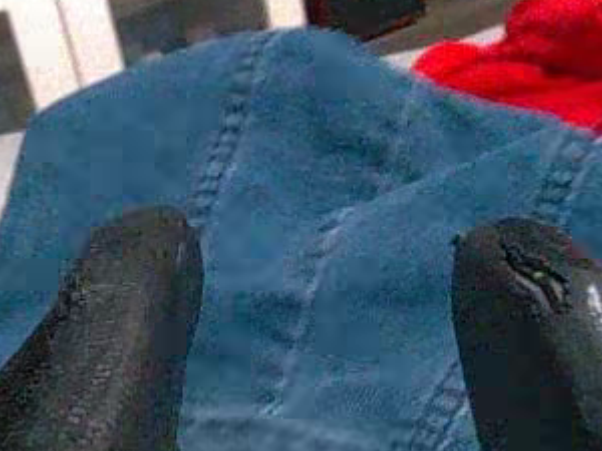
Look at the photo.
### What is the depth value of the point at (554, 21) (centimetres)? Tell me briefly.
The range from the camera to the point at (554, 21) is 43.5 cm.

### What is the depth value of the point at (219, 221) (centimetres)? Tell me briefly.
The range from the camera to the point at (219, 221) is 26.6 cm.

### What is the depth value of the point at (293, 443) (centimetres)? Tell me briefly.
The range from the camera to the point at (293, 443) is 20.3 cm.

### What is the depth value of the point at (245, 175) (centimetres)? Tell me briefly.
The range from the camera to the point at (245, 175) is 27.7 cm.

### What is the depth value of the point at (560, 269) (centimetres)? Tell me briefly.
The range from the camera to the point at (560, 269) is 8.0 cm.

### What is the depth value of the point at (55, 449) (centimetres)? Tell me briefly.
The range from the camera to the point at (55, 449) is 6.0 cm.

